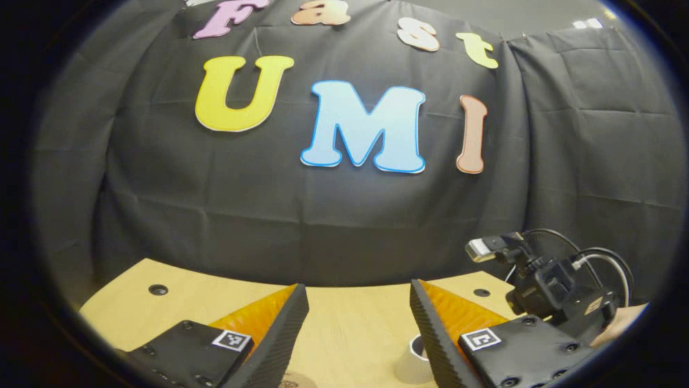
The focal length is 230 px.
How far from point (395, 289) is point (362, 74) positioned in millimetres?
847

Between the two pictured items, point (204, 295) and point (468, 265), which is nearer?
point (204, 295)

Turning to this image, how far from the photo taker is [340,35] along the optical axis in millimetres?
658

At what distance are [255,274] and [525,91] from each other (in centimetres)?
164.9

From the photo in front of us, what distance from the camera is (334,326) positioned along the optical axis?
417mm

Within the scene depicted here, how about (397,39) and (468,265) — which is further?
(468,265)

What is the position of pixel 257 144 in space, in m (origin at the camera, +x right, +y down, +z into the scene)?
(-0.282, -0.177, 0.657)

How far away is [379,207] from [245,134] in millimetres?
528

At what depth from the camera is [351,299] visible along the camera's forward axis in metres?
0.56

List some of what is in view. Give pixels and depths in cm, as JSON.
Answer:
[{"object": "black creased cloth", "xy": [333, 207], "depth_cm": 71.4}]

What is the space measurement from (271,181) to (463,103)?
0.82 m

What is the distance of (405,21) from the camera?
2.262ft

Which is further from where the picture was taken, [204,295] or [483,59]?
[483,59]

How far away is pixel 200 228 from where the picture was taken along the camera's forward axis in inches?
25.18

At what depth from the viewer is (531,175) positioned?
825 mm

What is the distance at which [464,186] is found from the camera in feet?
2.62

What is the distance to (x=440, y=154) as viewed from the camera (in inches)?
29.95

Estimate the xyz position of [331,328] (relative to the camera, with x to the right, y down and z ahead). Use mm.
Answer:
(-37, 341, 408)
